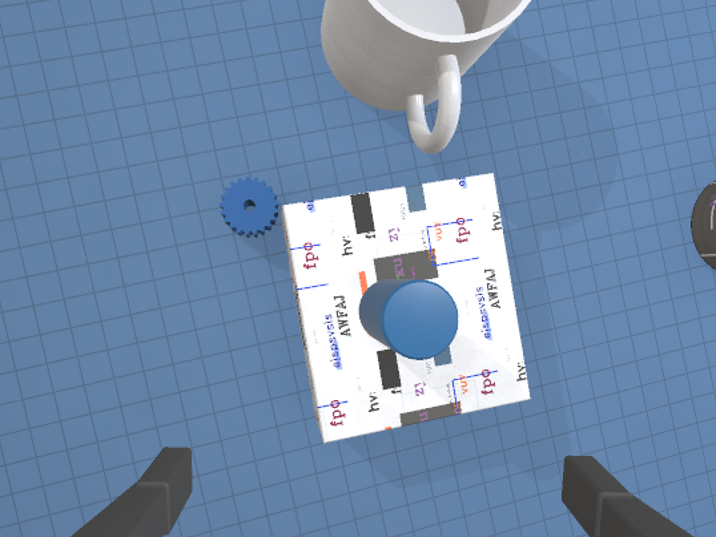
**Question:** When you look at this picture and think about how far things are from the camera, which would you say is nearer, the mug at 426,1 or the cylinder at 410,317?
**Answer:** the cylinder

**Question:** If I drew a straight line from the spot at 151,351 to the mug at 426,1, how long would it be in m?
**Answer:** approx. 0.262 m

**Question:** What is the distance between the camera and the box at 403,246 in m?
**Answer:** approx. 0.247 m

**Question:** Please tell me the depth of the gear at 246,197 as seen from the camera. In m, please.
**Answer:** approx. 0.260 m

